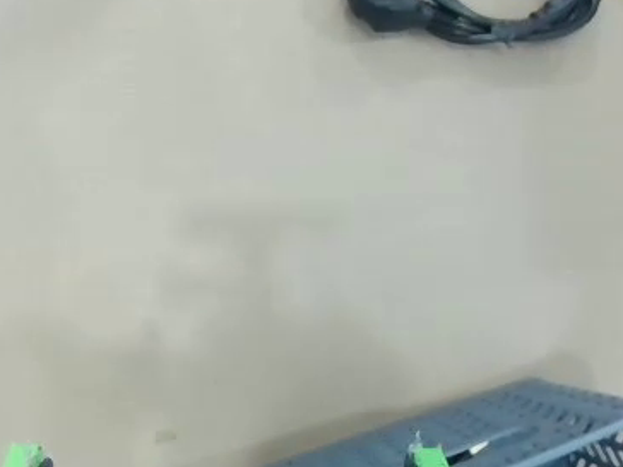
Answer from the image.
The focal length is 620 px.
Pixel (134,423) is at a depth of 33 centimetres.
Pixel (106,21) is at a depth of 34 centimetres.
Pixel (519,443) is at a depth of 26 centimetres.
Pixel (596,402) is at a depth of 29 centimetres.
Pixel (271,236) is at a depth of 35 centimetres.
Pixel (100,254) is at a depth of 33 centimetres.
